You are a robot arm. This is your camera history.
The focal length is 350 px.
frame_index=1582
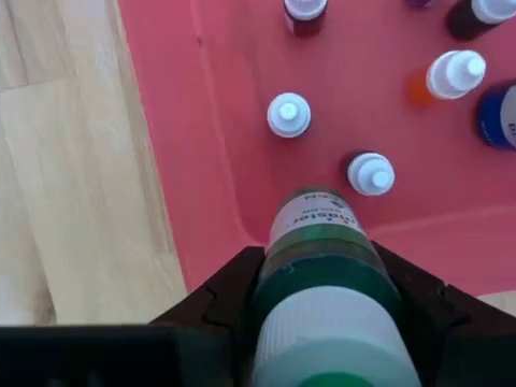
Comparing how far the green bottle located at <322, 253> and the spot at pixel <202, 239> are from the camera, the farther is the spot at pixel <202, 239>.
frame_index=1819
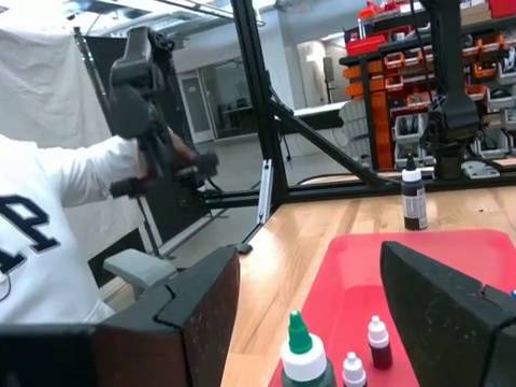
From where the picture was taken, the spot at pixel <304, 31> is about 138.2 in away.
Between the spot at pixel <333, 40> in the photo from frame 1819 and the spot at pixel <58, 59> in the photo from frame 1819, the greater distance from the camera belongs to the spot at pixel <333, 40> in the photo from frame 1819.
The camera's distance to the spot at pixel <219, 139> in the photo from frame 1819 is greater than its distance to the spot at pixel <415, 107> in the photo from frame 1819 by 79.9 in.
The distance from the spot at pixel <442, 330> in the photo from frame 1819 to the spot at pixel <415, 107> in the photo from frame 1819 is 82.4 in.
